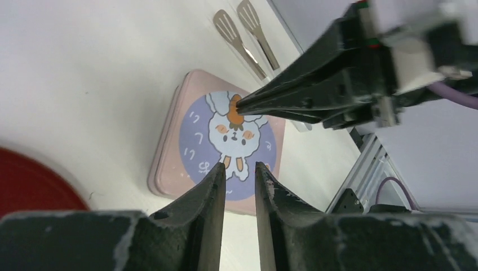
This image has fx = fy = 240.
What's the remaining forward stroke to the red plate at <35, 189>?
Roughly 0.047 metres ahead of the tips.
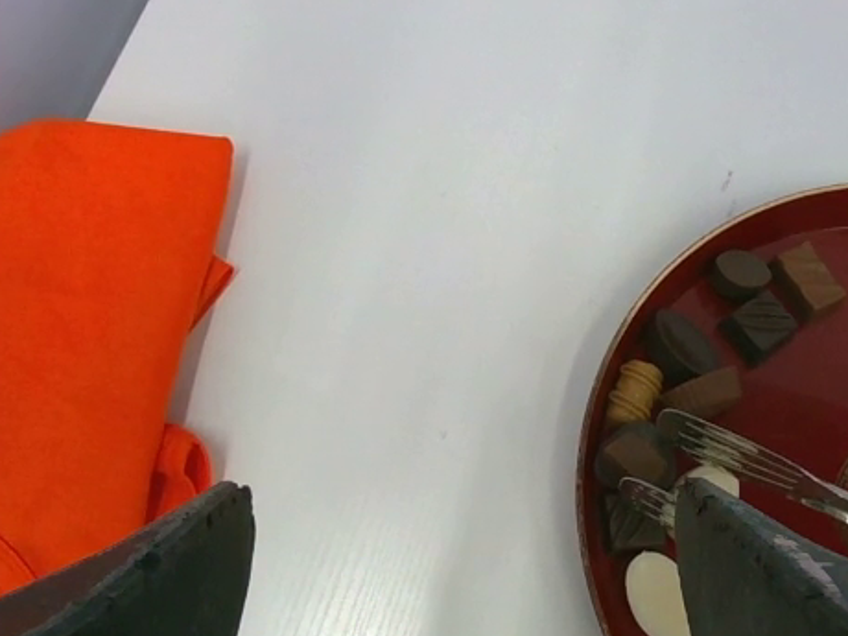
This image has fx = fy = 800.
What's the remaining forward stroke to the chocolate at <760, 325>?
Roughly 0.172 metres ahead of the tips.
